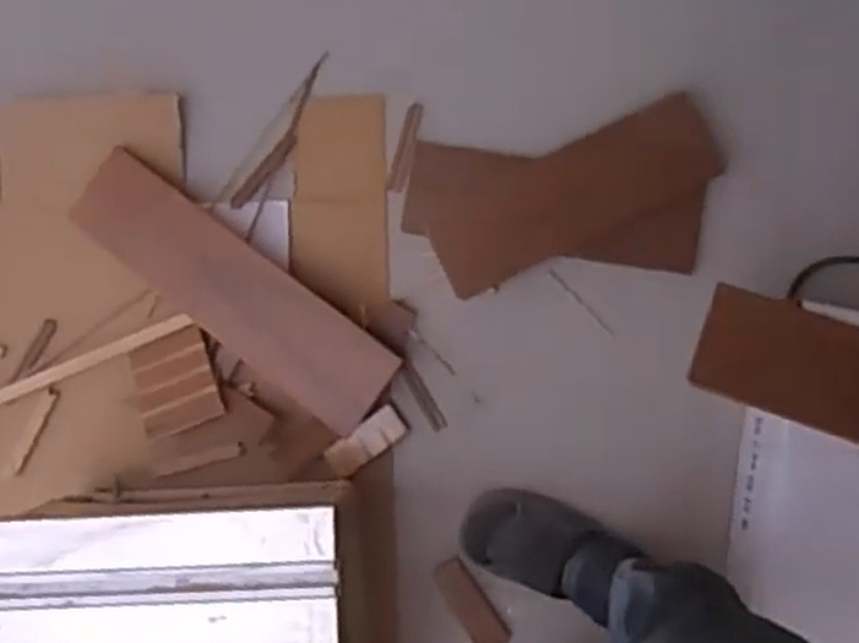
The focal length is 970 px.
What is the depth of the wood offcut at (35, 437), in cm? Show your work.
Opposite edges: (55, 387), (11, 477)
Real size: about 13.7 cm
Apparent size = sqrt((55 - 11)^2 + (477 - 387)^2) = 100 px
Depth = focal length * real size / apparent size = 970 * 13.7 / 100 = 132.9 cm
